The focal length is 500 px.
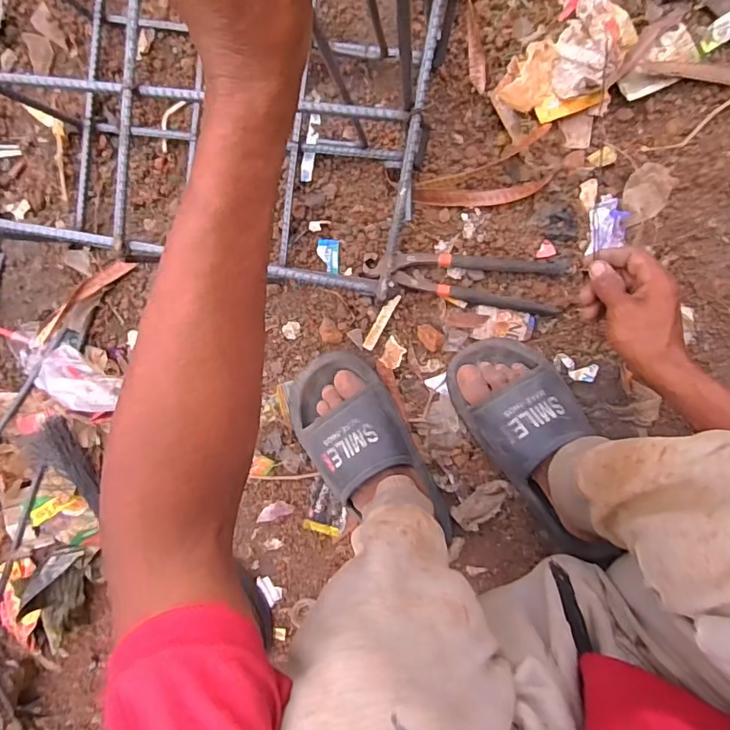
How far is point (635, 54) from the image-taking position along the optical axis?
0.539m

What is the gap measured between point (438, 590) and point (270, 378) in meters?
0.375

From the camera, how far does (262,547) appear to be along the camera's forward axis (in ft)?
2.144

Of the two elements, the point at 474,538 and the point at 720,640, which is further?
the point at 474,538

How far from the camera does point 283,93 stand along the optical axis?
21.1cm

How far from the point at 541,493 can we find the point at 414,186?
366mm

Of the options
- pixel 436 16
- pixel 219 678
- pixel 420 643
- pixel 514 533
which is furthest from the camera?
pixel 514 533

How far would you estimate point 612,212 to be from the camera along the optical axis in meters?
0.552

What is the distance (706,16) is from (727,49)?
41 mm

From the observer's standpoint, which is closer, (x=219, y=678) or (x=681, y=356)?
(x=219, y=678)

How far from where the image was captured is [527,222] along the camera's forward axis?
0.568 meters

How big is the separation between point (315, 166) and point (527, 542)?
0.515m

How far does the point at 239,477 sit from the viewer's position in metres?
0.283

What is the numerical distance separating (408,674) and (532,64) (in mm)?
580

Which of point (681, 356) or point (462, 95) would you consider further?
point (462, 95)

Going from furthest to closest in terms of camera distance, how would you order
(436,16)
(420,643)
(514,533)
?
(514,533), (436,16), (420,643)

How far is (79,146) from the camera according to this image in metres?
0.586

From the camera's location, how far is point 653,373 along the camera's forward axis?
427 millimetres

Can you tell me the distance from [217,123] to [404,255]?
386 mm

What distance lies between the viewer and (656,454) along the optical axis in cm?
33.6

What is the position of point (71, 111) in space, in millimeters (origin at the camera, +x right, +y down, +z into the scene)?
(-335, -289, 575)

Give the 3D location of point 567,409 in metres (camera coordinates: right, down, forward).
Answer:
(0.215, 0.047, 0.535)

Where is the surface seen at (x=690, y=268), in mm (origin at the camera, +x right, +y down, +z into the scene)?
(355, -106, 551)
